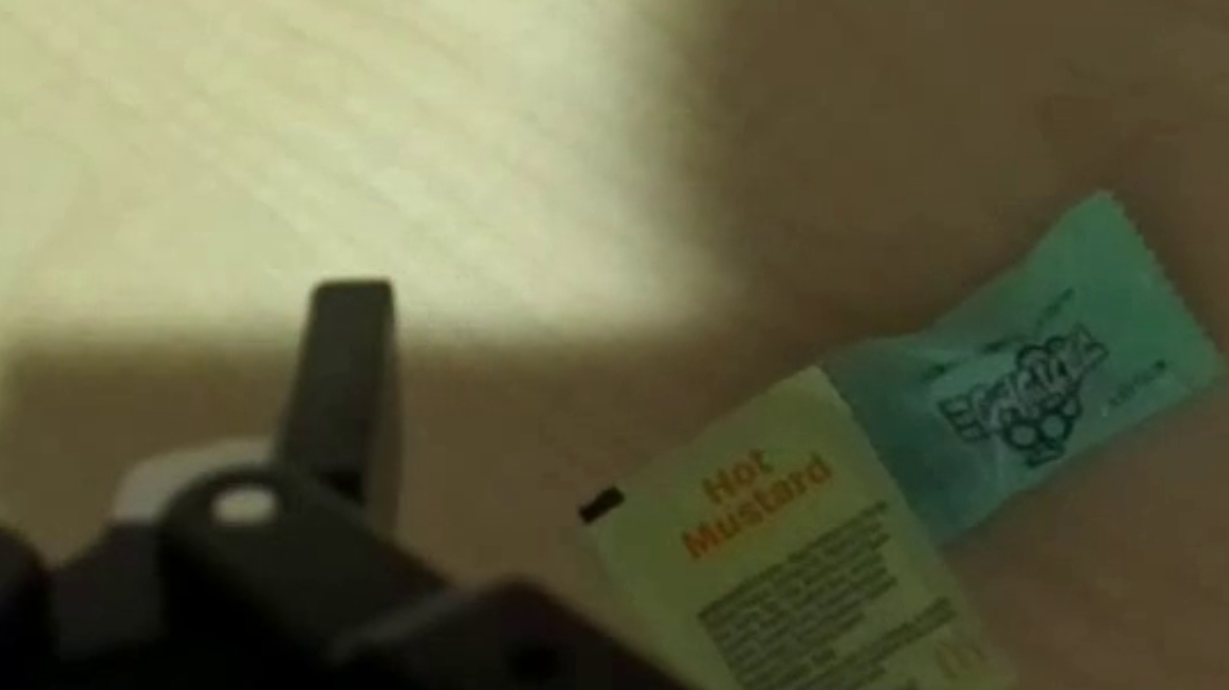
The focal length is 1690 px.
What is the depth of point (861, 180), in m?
0.29
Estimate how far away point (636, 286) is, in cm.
29.2
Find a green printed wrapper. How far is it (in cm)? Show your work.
Position in the image: (1034, 373)
Endpoints: (979, 293), (1080, 455)
Size in the image = √((1080 − 979)² + (455 − 293)²) = 191 px
Physical size ≈ 3.1 cm
Distance from the camera = focal length × physical size ÷ size in the image = 1690 × 3.1 ÷ 191 = 27.4 cm
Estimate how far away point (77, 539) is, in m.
0.30
